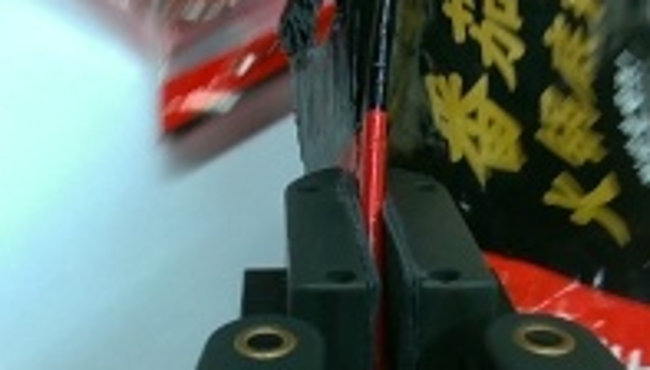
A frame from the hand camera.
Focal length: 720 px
Which is the more distant of the surface at 328,351 and the surface at 513,127?
=> The surface at 513,127.
